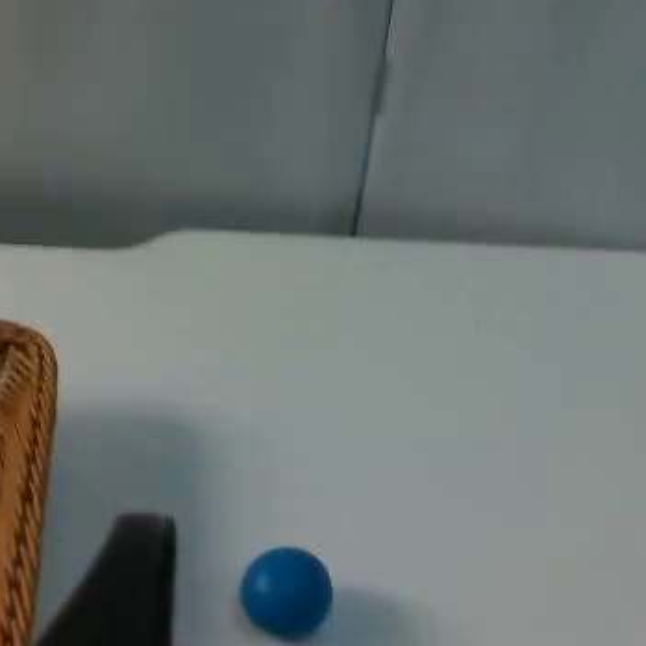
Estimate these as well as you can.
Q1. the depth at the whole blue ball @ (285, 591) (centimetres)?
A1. I'd estimate 51.9 cm.

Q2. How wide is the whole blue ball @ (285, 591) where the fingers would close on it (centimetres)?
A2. Best guess: 4.3 cm.

